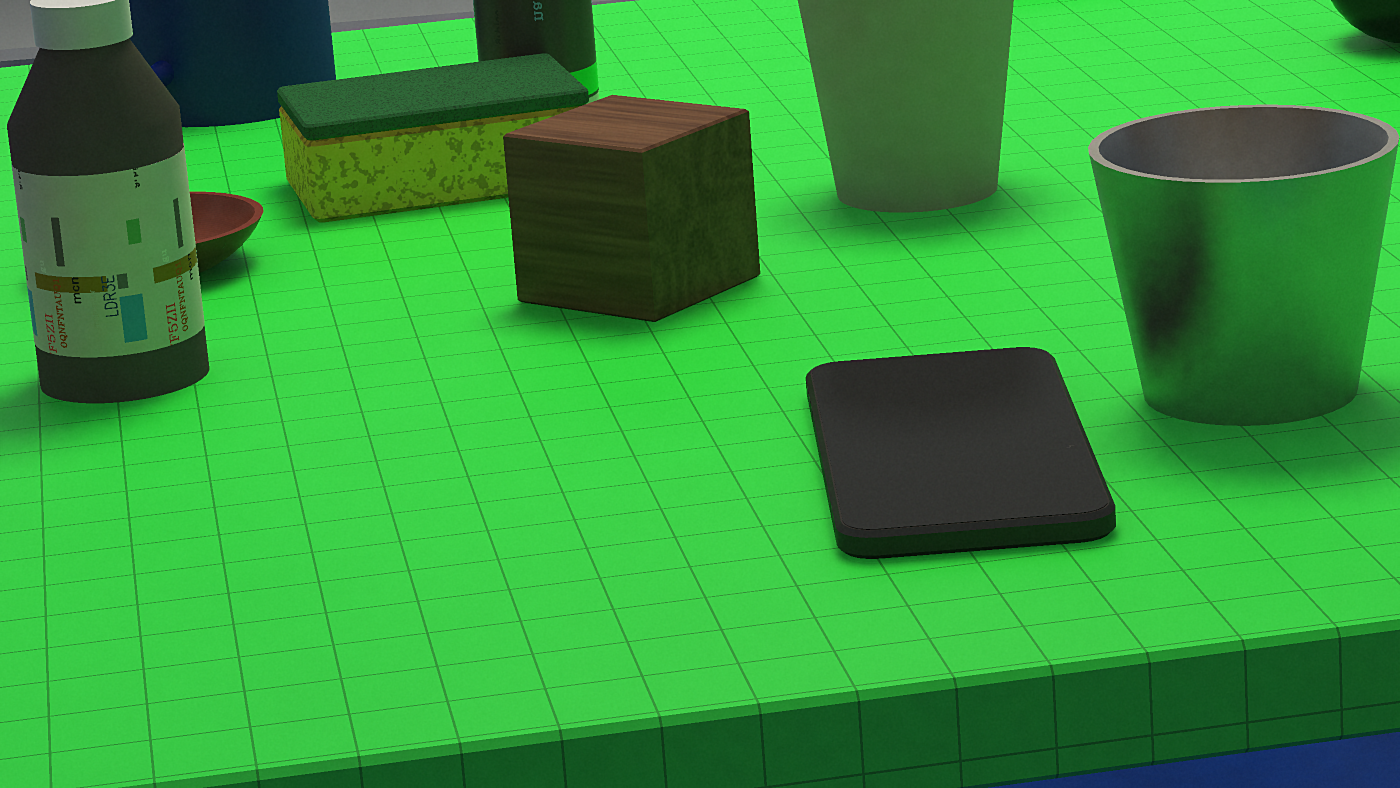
Query: Camera-to-sponge located at x=415, y=133 range? Use a full sentence.
Result: The camera is separated from the sponge located at x=415, y=133 by 140.0cm.
Query: How much distance separates the camera from the cube located at x=632, y=206? Use a full sentence.
Result: Seen from the camera, the cube located at x=632, y=206 lies at a depth of 124.4cm.
Query: Is pixel x=1207, y=248 more in the foreground than pixel x=687, y=117? (yes/no)
Result: yes
Query: Work out how far the phone located at x=955, y=454 is from the camera's viewpoint. Use a full sentence.
Result: Seen from the camera, the phone located at x=955, y=454 lies at a depth of 108.2cm.
Query: depth of the cup located at x=1247, y=254
Use a full sentence.
Result: The cup located at x=1247, y=254 is at a depth of 108.8cm.
